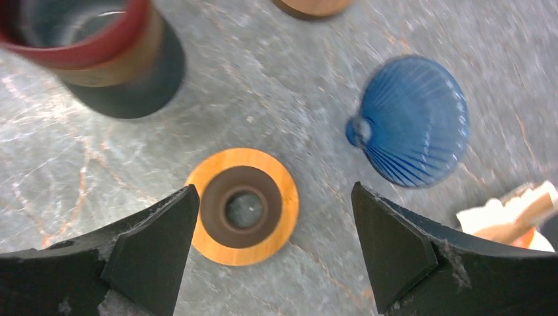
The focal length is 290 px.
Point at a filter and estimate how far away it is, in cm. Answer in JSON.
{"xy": [407, 128], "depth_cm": 24.6}
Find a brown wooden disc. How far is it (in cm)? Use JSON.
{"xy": [241, 169], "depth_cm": 23.5}
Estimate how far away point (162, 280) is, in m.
0.100
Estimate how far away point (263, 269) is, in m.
0.258
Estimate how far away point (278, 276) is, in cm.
26.2
